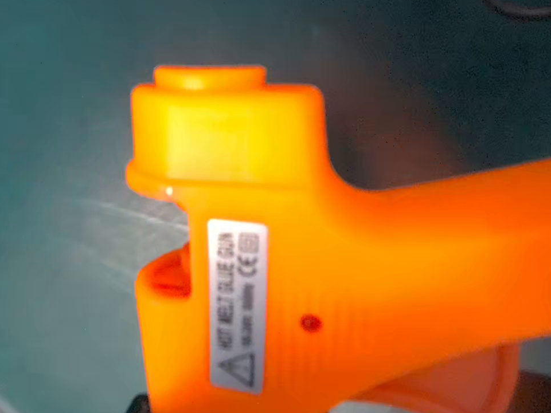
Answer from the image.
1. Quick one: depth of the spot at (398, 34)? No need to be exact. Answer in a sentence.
I'd estimate 13 cm.
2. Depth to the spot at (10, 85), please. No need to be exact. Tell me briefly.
Estimated at 14 cm.
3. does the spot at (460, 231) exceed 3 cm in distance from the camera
yes
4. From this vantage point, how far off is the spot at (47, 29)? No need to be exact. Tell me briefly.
14 cm from the camera.
